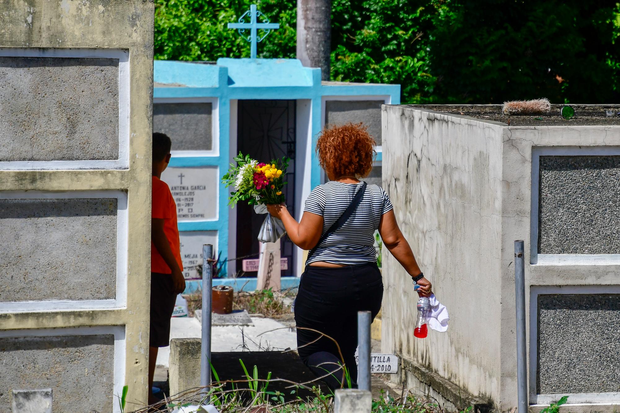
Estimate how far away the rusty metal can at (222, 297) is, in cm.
1553.9
